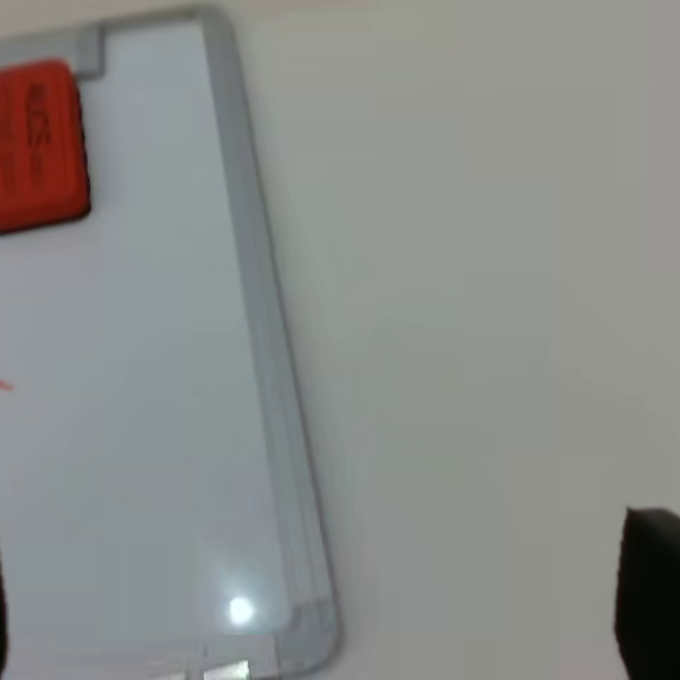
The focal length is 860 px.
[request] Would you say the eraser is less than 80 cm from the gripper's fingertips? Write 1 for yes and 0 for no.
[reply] 1
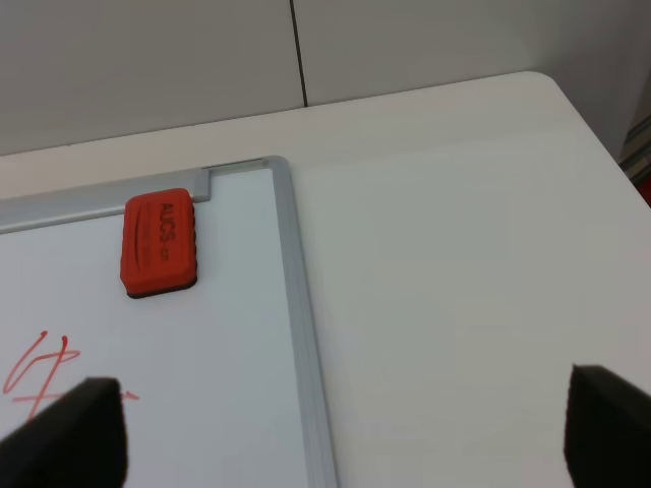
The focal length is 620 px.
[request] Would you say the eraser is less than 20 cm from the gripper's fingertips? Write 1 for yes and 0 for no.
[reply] 0
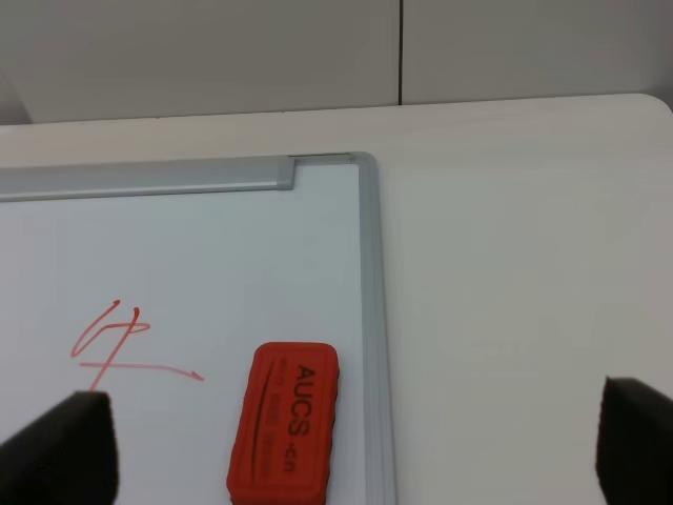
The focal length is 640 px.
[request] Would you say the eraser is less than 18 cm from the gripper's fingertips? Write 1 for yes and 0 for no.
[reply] 0
